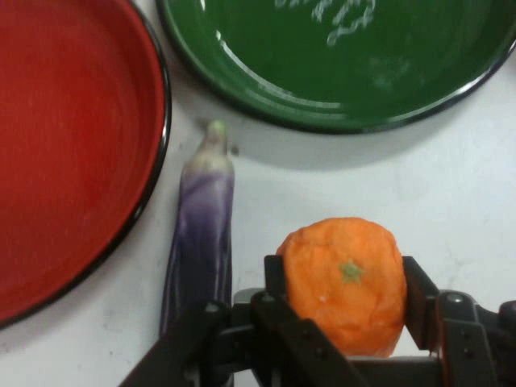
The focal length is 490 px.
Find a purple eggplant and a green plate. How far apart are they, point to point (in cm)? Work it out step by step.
Purple eggplant: pixel (199, 260), depth ≈ 24.7 cm
Green plate: pixel (330, 66), depth ≈ 29.9 cm
Difference across the image ≈ 13.4 cm
Depth difference = 29.9 - 24.7 = 5.2 cm
Distance = sqrt(difference across the image^2 + depth difference^2) = sqrt(13.4^2 + 5.2^2) = 14.4 cm
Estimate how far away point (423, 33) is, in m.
0.300
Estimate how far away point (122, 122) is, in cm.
29.5
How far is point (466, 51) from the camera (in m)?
0.290
